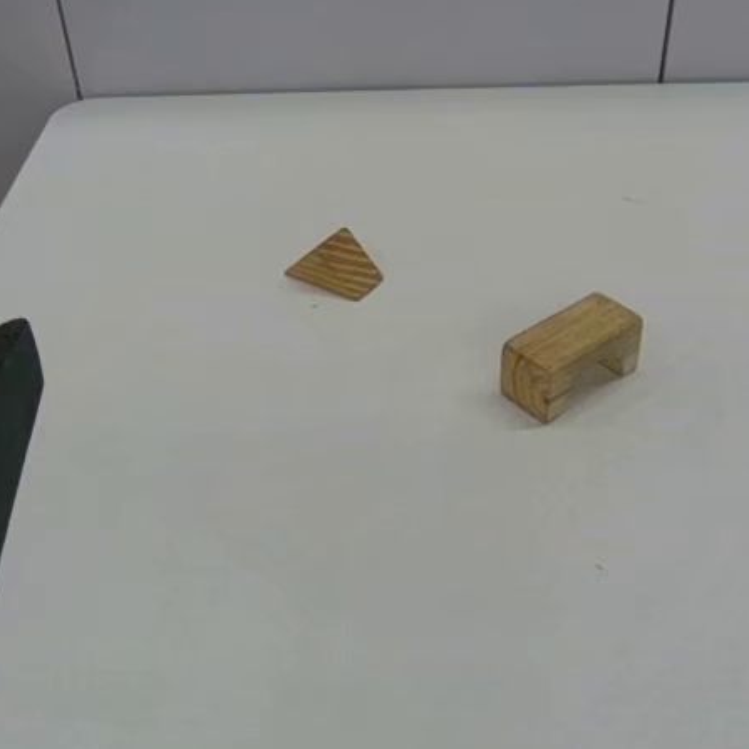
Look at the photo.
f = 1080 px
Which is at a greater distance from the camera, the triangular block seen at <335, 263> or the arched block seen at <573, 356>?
triangular block
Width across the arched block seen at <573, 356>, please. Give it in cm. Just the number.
3.8
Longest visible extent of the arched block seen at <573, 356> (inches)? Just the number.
2.8
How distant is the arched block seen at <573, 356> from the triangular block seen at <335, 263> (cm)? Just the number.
15.8
